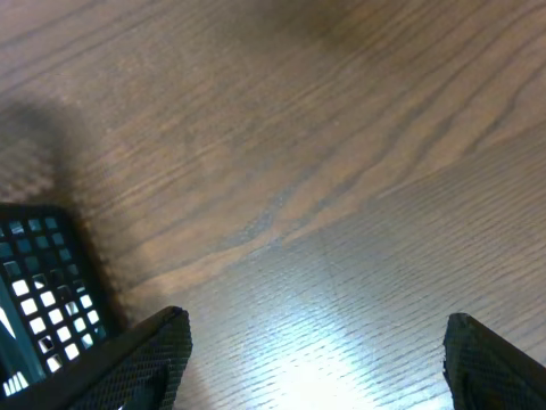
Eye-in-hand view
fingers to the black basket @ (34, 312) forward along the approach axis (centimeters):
9.5
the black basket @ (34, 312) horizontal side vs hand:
left
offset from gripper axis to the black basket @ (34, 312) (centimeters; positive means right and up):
[-16.5, -7.6]
